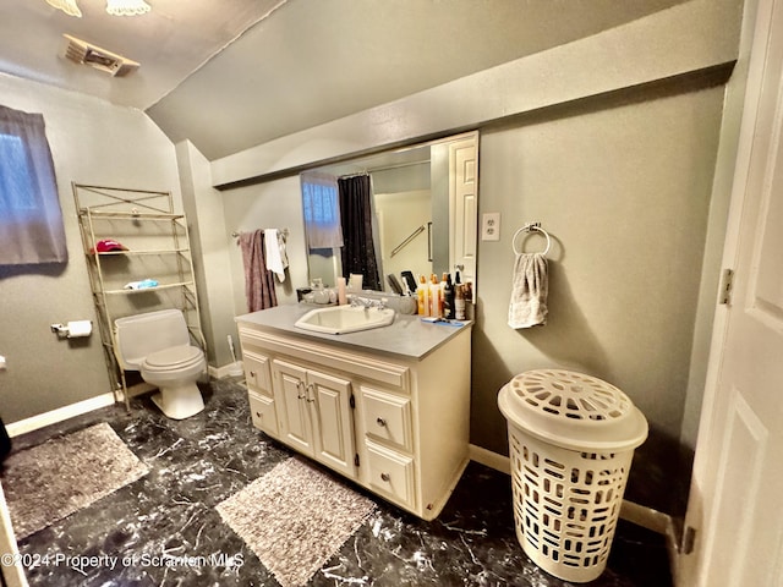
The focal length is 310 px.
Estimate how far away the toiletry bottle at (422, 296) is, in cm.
172.9
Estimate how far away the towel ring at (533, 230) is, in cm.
140.9
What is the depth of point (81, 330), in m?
2.268
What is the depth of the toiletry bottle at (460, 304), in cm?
159.5
